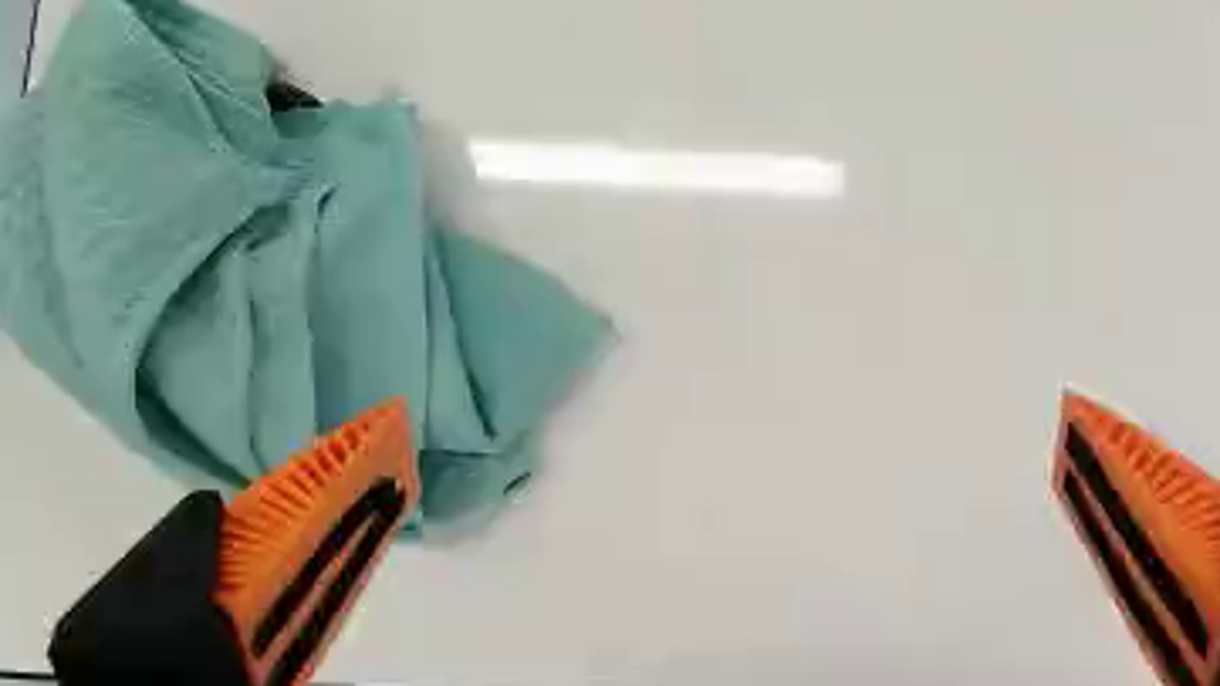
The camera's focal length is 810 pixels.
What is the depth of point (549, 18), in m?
0.325
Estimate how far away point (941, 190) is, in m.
0.315
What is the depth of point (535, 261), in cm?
30.8
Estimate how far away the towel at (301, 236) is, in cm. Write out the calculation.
True size ~ 13.9 cm
Opposite edges: (169, 466), (380, 100)
Size in pixels = sqrt((380 - 169)**2 + (466 - 100)**2) = 422 px
Distance = focal length * true size / size in pixels = 810 * 13.9 / 422 = 26.7 cm
